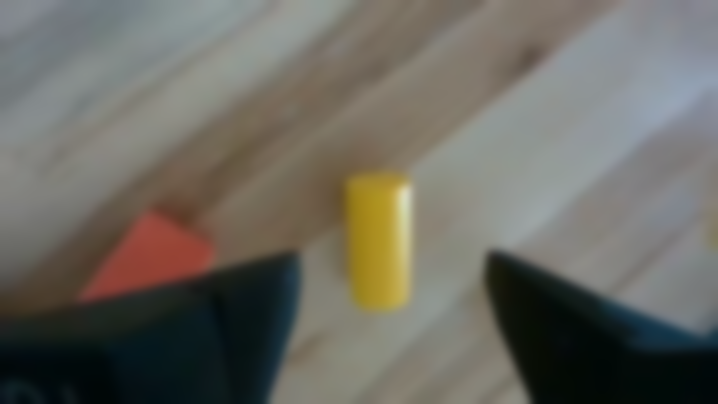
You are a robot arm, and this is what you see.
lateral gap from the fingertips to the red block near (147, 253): left 3.5 in
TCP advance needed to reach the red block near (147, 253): 0.9 in
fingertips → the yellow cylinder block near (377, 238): 2.1 in
